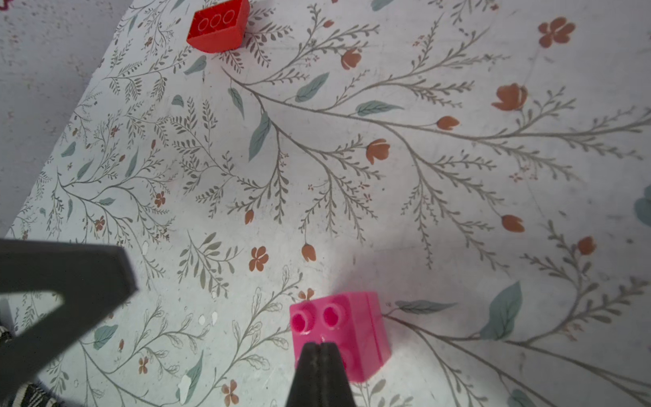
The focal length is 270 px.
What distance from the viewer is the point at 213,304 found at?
0.632 feet

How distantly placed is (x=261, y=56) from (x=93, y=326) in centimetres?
22.9

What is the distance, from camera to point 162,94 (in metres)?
0.292

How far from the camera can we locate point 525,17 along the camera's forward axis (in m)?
0.157

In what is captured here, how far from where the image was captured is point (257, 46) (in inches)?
9.73

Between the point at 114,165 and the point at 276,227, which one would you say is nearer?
the point at 276,227

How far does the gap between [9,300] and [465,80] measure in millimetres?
516

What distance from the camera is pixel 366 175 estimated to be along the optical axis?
6.74 inches

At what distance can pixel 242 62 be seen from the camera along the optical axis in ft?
0.816

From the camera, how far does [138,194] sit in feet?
0.862

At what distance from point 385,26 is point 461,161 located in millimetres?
111

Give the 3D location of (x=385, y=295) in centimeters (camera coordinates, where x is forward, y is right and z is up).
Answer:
(14.8, 3.3, -4.7)

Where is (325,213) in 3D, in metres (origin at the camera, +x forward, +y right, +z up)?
(0.175, 0.000, -0.006)

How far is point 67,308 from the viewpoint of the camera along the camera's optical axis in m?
0.068

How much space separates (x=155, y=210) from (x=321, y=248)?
17.4 cm

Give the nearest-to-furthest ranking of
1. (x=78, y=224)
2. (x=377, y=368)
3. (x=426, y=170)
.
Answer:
(x=377, y=368) < (x=426, y=170) < (x=78, y=224)

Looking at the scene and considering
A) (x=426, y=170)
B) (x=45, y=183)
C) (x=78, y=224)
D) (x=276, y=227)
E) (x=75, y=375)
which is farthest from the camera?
(x=45, y=183)

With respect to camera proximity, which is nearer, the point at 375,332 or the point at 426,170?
the point at 375,332

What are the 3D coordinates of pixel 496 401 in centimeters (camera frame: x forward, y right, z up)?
(11.9, 7.5, -8.1)

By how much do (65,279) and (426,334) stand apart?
143mm

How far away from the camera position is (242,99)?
23.6cm

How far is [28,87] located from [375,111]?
524mm
